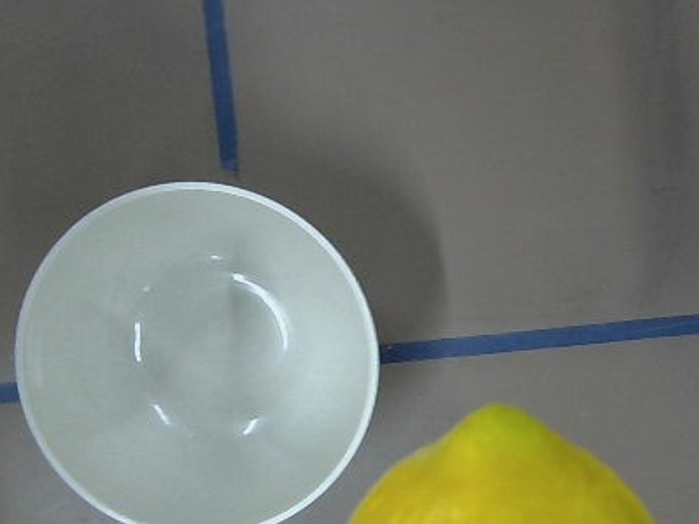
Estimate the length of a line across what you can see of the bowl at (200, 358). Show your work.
True span ~ 15.1 cm
Edges: (16, 361), (377, 361)
Apparent span = 377 - 16 = 361 px
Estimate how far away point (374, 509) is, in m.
0.14
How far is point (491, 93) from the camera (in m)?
0.40
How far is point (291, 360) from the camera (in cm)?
40.5
